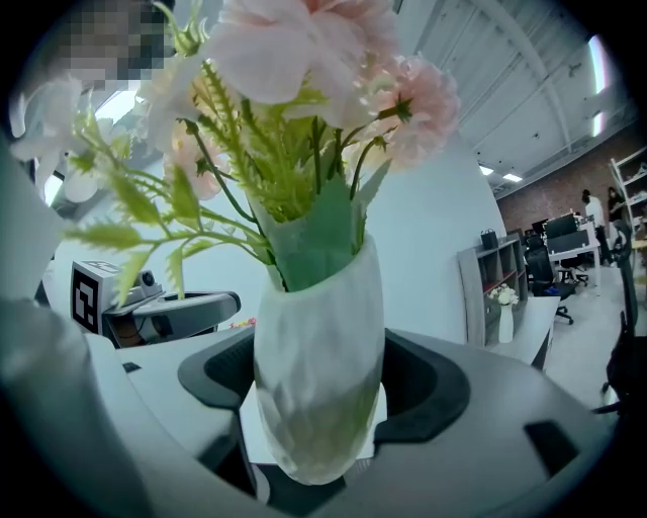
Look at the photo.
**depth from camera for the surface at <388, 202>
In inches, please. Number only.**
34.2

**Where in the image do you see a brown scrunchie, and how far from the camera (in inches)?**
brown scrunchie not visible

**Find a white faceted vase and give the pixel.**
<317, 374>

